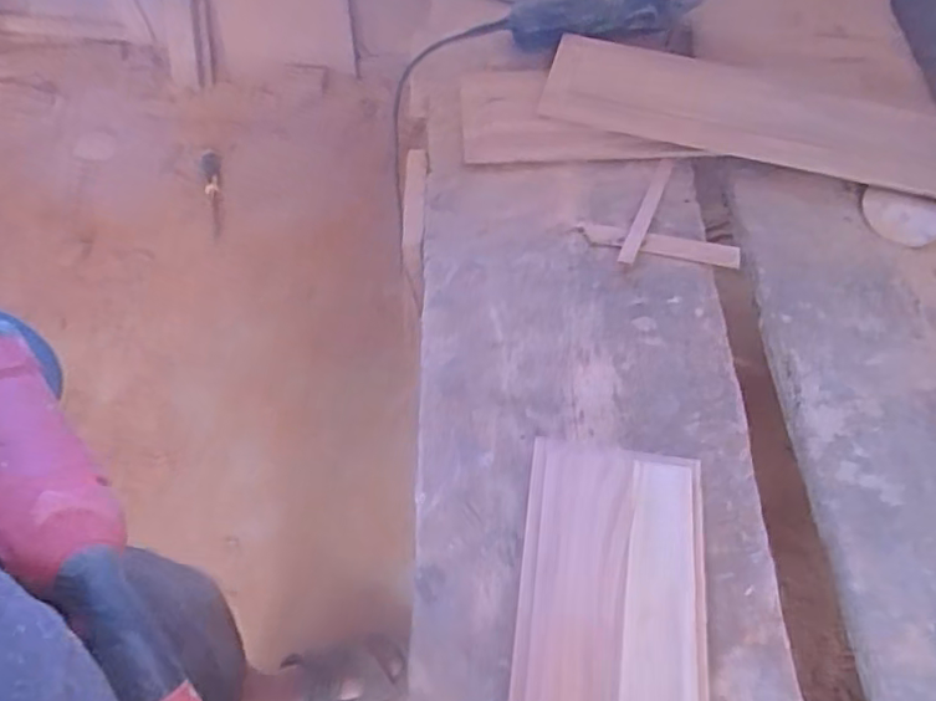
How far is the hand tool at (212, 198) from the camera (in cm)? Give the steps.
Opposite edges: (211, 150), (215, 237)
Physical size parallel to the image plane ≈ 21.3 cm
Size in the image = √((215 - 211)² + (237 - 150)²) = 87 px
Focal length ≈ 720 px
Depth = focal length × physical size / size in the image = 720 × 21.3 / 87 = 176.3 cm
